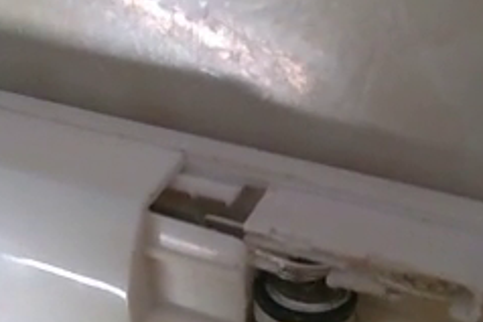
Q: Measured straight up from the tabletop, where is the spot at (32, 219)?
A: 16 mm.
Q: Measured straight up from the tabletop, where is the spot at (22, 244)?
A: 17 mm.
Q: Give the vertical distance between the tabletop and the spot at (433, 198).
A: 0 mm.
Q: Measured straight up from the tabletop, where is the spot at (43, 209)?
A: 15 mm.
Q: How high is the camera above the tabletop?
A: 66 mm.
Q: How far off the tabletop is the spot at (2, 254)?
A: 18 mm.
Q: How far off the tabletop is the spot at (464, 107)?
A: 0 mm.
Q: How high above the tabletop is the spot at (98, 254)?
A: 17 mm.
